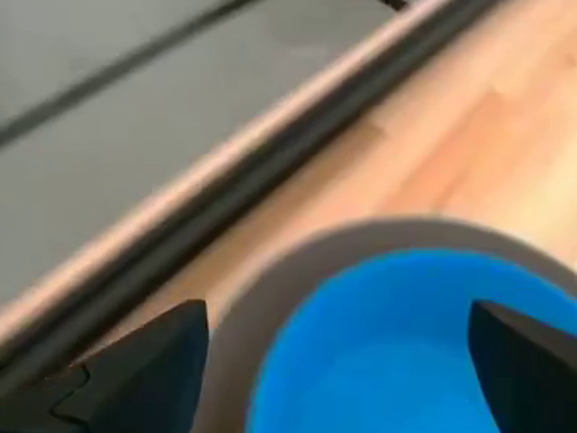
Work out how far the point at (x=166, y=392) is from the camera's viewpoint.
~8.2 centimeters
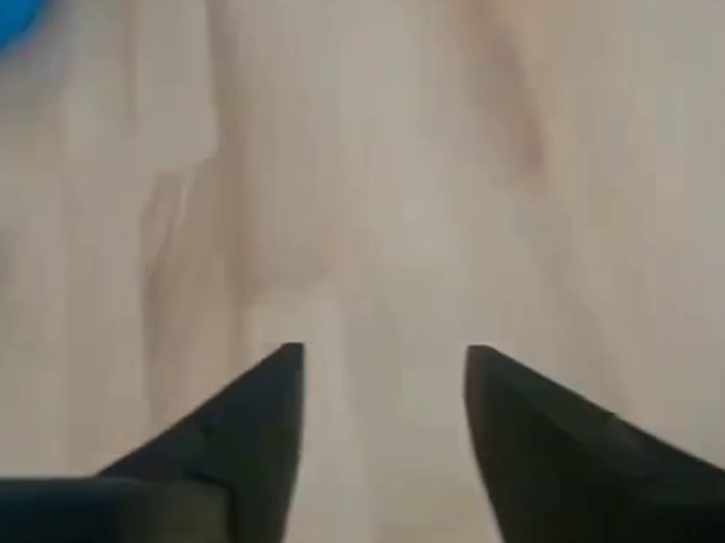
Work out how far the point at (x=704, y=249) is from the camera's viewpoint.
~20.8 centimeters
